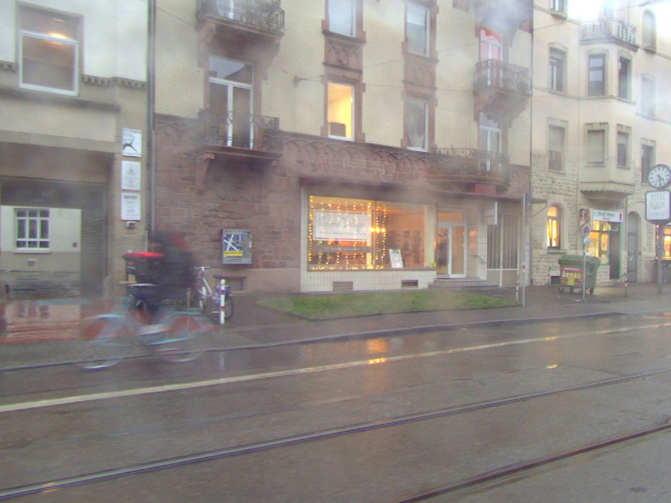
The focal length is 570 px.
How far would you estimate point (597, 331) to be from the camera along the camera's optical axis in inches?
443

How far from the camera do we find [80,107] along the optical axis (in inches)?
600

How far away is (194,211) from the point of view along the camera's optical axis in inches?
675

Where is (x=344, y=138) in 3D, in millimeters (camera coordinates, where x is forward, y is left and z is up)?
(19913, -322, 3766)

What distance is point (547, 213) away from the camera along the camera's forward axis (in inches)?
1045

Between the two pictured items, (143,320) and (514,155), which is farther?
(514,155)

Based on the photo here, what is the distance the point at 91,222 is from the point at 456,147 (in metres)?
14.2

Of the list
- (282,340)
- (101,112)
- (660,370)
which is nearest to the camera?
(660,370)

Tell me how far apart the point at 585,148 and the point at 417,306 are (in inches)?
672

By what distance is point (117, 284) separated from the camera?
51.6 ft

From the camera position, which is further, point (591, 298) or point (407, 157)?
point (407, 157)

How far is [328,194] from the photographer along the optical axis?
65.6ft

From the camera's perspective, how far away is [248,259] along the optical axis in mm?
17966

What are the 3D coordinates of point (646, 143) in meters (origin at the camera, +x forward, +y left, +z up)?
(30.76, -16.95, 5.64)

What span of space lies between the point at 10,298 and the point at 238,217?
6.45 m

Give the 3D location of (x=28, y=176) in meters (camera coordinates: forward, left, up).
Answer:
(15.43, 8.13, 1.91)

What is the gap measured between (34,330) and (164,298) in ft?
12.0

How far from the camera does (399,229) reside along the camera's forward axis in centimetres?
2792

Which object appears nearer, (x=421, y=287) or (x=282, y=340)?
(x=282, y=340)

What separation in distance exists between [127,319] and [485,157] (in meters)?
19.1

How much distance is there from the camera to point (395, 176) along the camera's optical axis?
2116 centimetres

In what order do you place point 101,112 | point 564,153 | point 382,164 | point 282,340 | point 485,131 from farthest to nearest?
point 564,153
point 485,131
point 382,164
point 101,112
point 282,340

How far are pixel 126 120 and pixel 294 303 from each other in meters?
6.92
